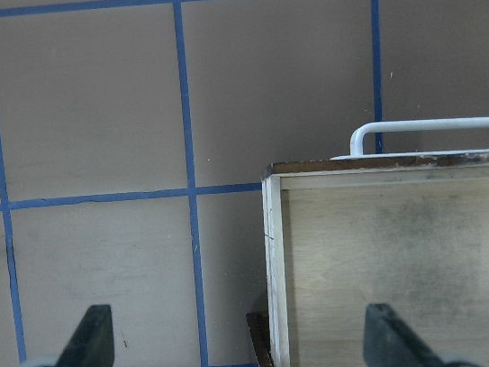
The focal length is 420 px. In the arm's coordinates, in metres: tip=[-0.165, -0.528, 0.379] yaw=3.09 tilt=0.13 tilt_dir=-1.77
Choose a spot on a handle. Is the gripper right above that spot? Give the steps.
Handle: pixel (467, 122)
Spot straight below the gripper: (218, 213)
Offset right in the image: about 0.224 m
Offset up in the image: about 0.094 m
Image right, in the arm's axes = (cos(yaw), sin(yaw)) = (cos(3.09), sin(3.09)) = (-0.999, 0.052)
Image up, in the arm's axes = (-sin(yaw), cos(yaw)) = (-0.052, -0.999)
Move = offset right * image right + offset up * image up = 0.224 * (-0.999, 0.052) + 0.094 * (-0.052, -0.999) = (-0.229, -0.082) m
New position = tip + move = (-0.165, -0.528) + (-0.229, -0.082) = (-0.394, -0.610) m
Distance to move = sqrt((-0.229)^2 + (-0.082)^2) = 0.243 m
Lined up (within 0.02 m)? 0.243 >= 0.02, so no
